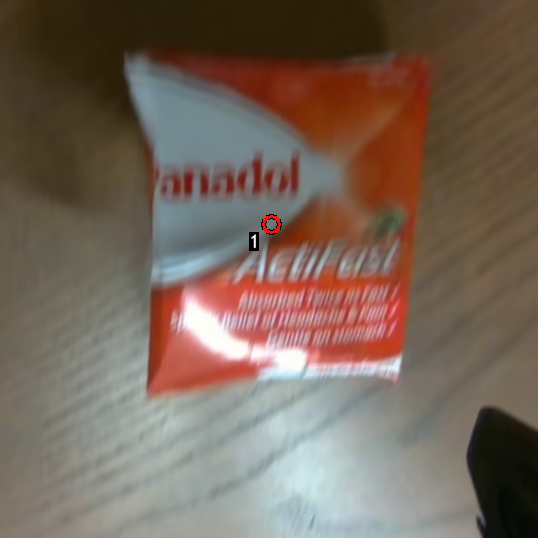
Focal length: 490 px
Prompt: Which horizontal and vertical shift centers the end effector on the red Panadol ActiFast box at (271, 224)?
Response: Right 1.0 centimetres / up 3.4 centimetres

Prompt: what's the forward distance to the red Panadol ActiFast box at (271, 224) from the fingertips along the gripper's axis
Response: 3.2 centimetres

